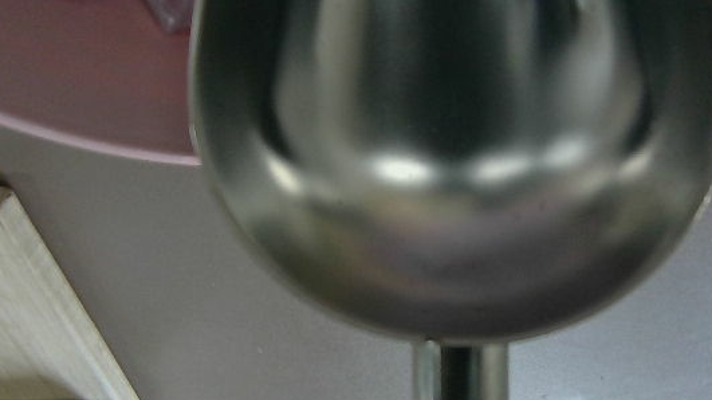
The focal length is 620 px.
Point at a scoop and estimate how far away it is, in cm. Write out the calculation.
Pixel: (457, 108)
Edge pixels: (220, 202), (704, 202)
Size in the image = 704 - 220 = 484 px
Physical size: about 10.3 cm
Depth = focal length * physical size / size in the image = 620 * 10.3 / 484 = 13.2 cm
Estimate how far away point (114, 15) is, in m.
0.167
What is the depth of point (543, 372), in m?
0.373
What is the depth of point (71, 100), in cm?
15.6
